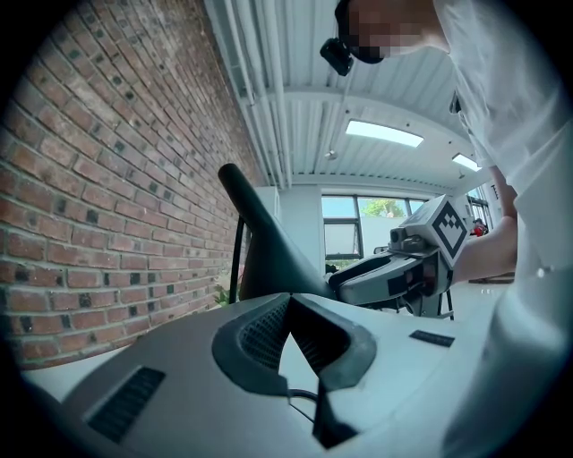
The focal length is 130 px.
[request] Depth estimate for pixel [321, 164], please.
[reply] 266 centimetres
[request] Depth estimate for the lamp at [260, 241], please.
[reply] 18 centimetres
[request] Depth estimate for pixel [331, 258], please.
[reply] 292 centimetres
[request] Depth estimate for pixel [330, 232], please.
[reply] 307 centimetres
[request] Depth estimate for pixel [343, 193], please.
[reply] 321 centimetres
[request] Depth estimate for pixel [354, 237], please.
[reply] 303 centimetres
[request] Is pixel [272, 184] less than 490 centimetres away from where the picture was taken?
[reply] yes
